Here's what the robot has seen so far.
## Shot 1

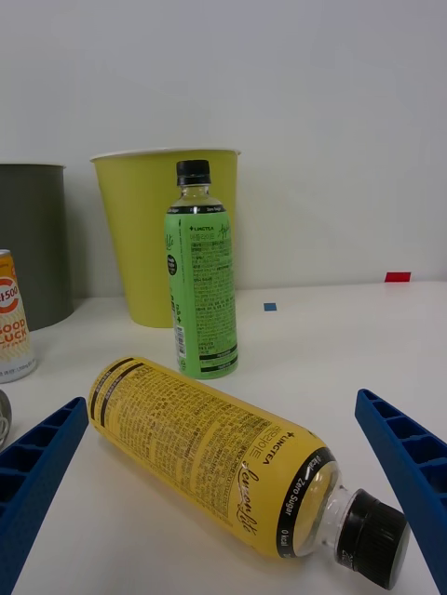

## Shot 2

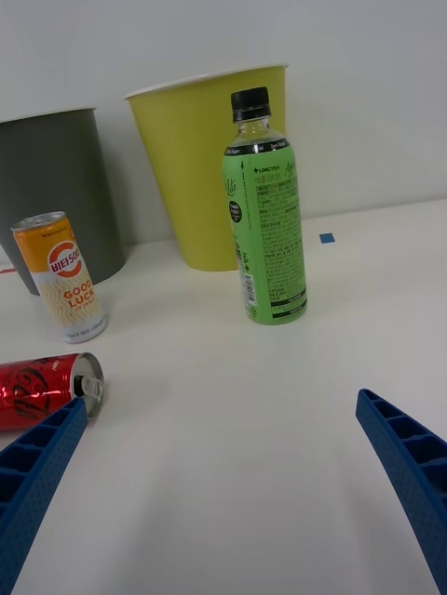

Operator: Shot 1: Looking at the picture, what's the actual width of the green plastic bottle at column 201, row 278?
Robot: 6.0 cm.
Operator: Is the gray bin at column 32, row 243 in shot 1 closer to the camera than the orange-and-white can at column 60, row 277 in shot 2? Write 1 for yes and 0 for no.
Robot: 0
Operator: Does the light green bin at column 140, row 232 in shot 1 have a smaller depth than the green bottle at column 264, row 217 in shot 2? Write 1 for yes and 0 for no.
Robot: 0
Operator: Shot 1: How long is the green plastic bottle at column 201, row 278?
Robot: 20.6 cm.
